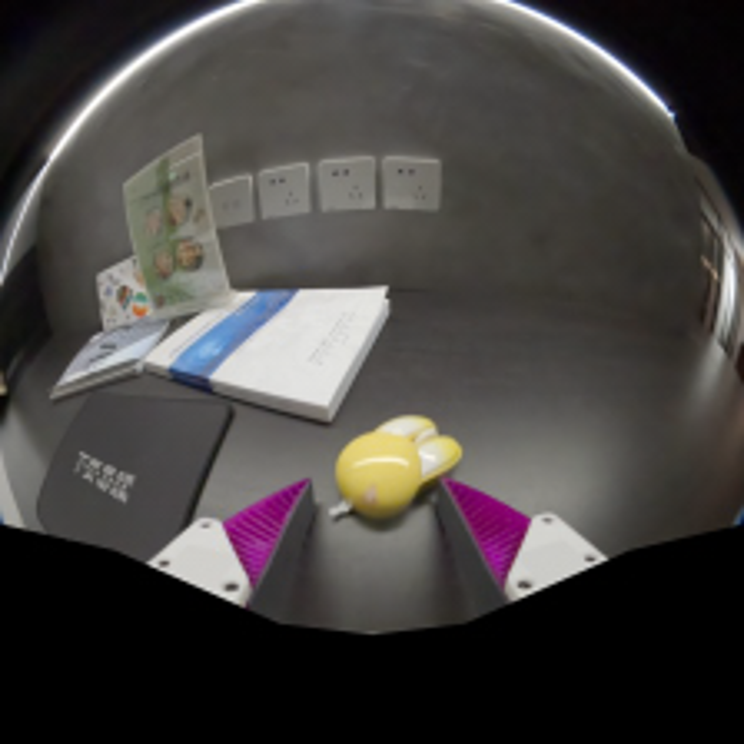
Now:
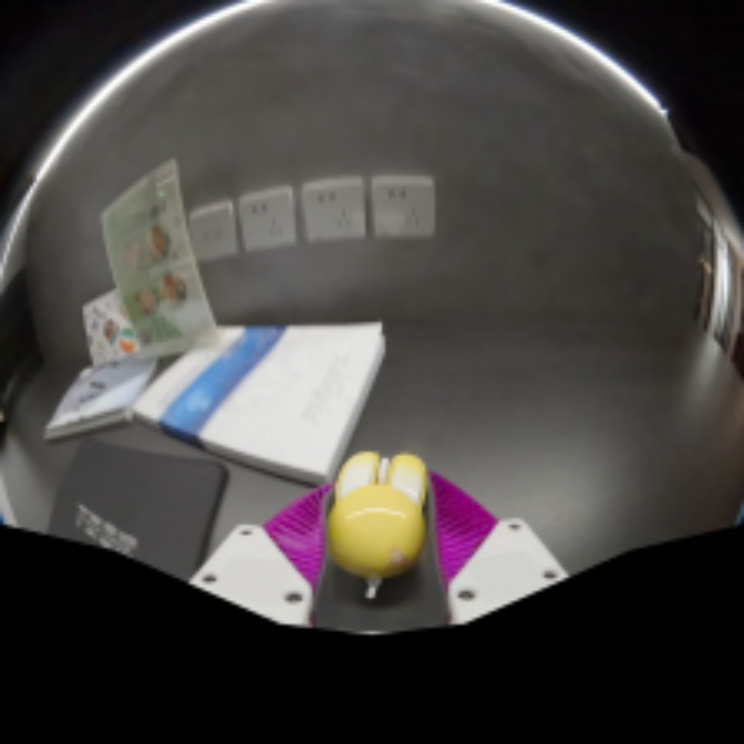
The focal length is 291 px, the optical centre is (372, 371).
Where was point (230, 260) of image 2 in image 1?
[247, 228]
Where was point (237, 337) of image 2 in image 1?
[250, 297]
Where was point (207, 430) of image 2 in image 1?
[217, 372]
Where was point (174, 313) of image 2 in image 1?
[190, 276]
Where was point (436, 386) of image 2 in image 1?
[437, 344]
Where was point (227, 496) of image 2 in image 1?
[231, 431]
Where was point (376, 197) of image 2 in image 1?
[387, 174]
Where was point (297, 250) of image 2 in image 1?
[310, 220]
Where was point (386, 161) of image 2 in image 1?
[397, 141]
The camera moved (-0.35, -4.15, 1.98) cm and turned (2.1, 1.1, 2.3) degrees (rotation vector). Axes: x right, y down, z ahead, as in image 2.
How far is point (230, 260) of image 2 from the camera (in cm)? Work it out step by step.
Match in image 1: (247, 228)
Lens distortion: too large to triangulate
Estimated depth ≈ 41.1 cm
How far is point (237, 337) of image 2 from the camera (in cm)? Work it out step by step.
Match in image 1: (250, 297)
Lens distortion: too large to triangulate
Estimated depth ≈ 41.3 cm
